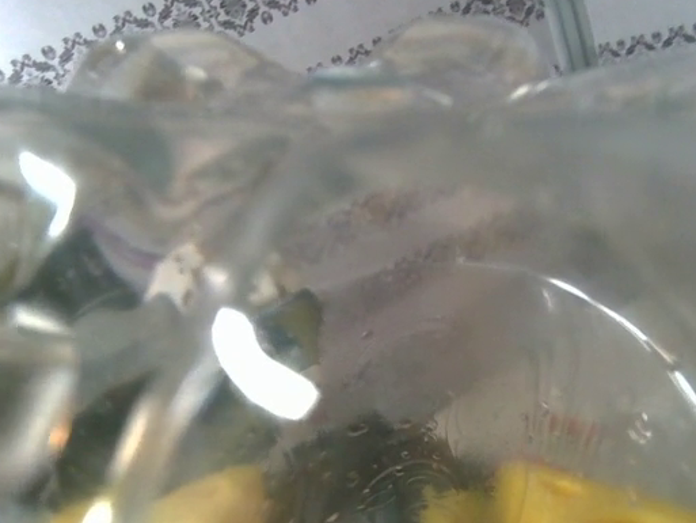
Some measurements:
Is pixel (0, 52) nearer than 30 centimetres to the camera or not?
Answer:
no
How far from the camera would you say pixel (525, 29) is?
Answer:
75.1 centimetres
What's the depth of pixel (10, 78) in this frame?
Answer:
61.1 centimetres
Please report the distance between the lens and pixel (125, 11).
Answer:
62.4 centimetres
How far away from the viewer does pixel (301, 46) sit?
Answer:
68.2 centimetres
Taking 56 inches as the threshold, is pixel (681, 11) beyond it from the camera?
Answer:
no
